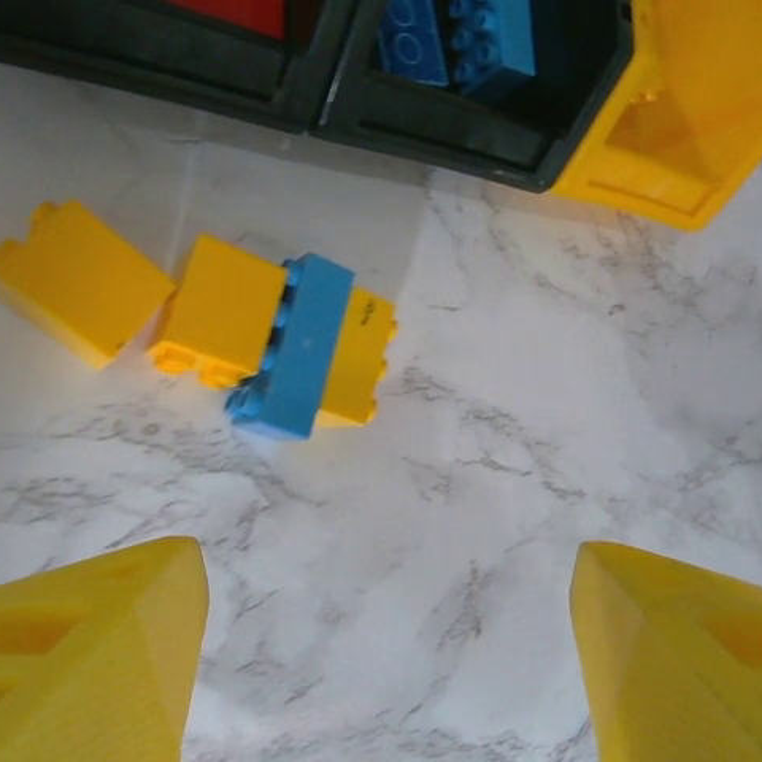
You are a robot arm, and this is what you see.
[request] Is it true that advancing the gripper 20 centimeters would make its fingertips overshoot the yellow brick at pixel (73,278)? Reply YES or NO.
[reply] YES.
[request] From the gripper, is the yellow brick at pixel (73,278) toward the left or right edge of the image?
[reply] Left.
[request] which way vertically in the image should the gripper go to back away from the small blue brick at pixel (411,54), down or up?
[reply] Down.
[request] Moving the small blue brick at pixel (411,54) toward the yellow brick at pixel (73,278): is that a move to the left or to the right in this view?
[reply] Left.
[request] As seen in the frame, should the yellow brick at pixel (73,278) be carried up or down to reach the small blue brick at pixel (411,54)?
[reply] Up.
